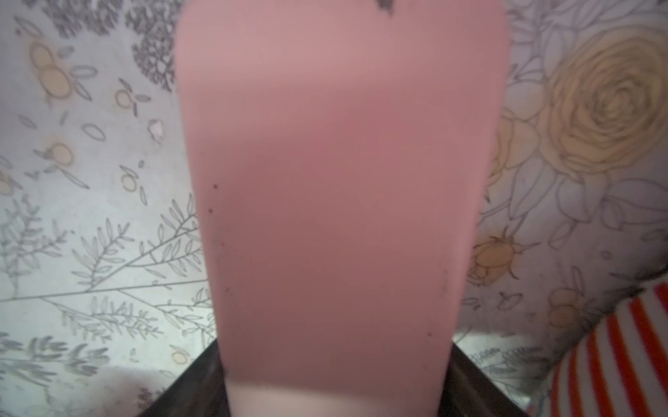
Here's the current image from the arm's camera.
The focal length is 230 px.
Query: From where this photo was taken, how far away is the surface at (542, 248)?
Result: 3.4 inches
Query: In terms of depth, which comes first from the camera: the surface at (578, 75) or the surface at (125, 199)?
Result: The surface at (578, 75)
Query: Taking depth into account, what's the distance between the surface at (125, 199) and the surface at (542, 248)?
Result: 6.3 inches
Query: Does the gap between the lens and the surface at (588, 286) exceed 7 inches? (Y/N)
Result: N
